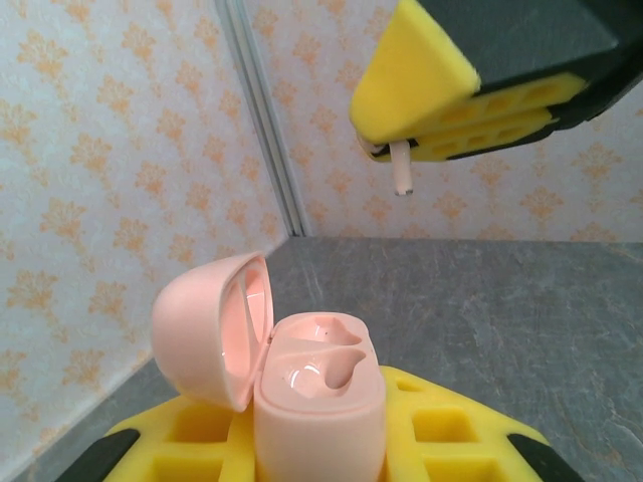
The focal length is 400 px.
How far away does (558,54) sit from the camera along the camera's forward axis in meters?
0.098

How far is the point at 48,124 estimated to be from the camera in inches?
19.16

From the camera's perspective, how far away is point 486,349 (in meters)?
0.423

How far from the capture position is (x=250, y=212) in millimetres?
788

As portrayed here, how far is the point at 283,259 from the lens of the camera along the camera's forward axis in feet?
2.469

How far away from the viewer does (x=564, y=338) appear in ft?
1.341

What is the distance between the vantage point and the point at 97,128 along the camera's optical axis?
537mm

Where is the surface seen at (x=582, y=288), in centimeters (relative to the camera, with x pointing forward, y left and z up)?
(47.0, -31.9, -5.6)

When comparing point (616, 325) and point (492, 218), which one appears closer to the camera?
point (616, 325)

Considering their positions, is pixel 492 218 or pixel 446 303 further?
pixel 492 218

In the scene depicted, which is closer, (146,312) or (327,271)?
(146,312)

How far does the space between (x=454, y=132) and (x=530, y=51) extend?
0.124 ft

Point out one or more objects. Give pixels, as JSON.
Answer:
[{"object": "pink charging case", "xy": [319, 397]}]

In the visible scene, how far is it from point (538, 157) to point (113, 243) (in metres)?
0.636

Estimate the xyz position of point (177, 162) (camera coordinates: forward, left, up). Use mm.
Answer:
(645, 228, 131)

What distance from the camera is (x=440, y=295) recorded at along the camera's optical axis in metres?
0.529

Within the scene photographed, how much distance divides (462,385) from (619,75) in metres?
0.333
